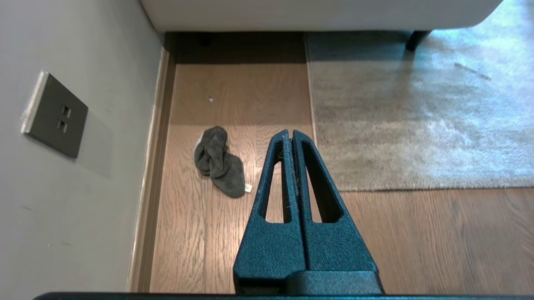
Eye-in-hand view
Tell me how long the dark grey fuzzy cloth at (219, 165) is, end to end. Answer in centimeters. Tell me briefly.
Estimated 17.6cm.
